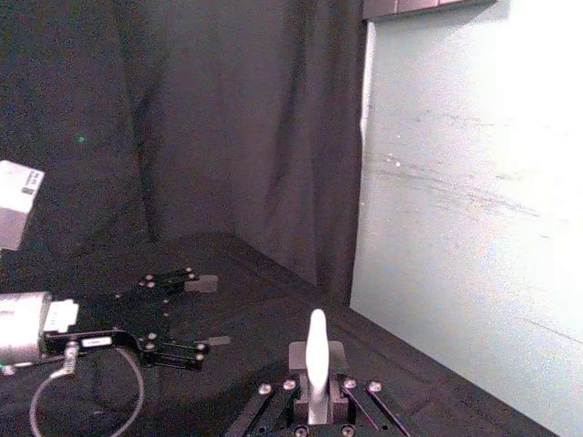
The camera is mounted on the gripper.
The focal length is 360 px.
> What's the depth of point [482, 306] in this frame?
71.2 centimeters
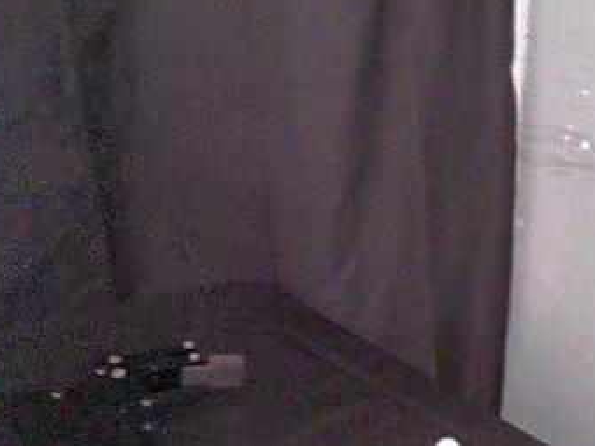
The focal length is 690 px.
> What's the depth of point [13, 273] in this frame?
75.8 centimeters
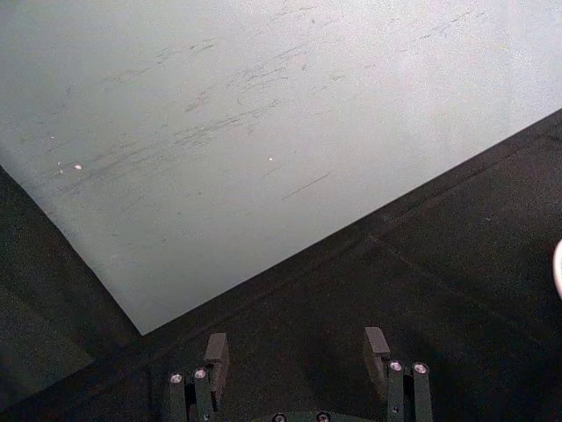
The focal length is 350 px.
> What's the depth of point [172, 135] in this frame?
64.8 centimeters
